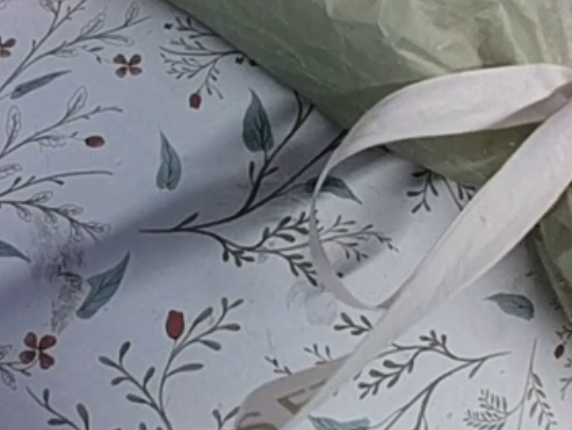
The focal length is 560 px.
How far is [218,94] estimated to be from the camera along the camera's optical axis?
0.820ft

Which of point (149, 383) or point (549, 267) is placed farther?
point (549, 267)

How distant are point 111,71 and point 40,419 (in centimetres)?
15.4

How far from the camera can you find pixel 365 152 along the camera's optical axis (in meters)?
0.262

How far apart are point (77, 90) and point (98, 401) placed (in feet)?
0.438

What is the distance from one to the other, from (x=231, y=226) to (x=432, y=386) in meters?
0.113

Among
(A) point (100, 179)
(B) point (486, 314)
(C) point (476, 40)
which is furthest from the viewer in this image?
(B) point (486, 314)

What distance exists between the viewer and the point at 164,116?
0.784 feet

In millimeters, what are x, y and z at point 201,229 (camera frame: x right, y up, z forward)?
(-35, -6, 227)

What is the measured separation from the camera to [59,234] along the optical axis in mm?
210

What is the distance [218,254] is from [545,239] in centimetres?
14.7

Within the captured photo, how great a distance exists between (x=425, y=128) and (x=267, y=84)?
0.303ft

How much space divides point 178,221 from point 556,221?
0.162 meters

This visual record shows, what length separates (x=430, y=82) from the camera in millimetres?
192

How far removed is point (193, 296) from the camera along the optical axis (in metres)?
0.217

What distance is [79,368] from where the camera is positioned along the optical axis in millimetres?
196

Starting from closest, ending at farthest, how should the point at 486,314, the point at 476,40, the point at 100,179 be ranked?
the point at 476,40, the point at 100,179, the point at 486,314

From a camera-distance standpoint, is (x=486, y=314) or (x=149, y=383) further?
(x=486, y=314)

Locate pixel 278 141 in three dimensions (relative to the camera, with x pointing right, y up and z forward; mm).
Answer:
(-3, 33, 251)

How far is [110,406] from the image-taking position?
194 mm

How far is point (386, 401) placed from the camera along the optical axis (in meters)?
0.225

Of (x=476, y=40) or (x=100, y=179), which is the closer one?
(x=476, y=40)

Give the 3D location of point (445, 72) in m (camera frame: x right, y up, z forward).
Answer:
(0.058, 0.051, 0.193)
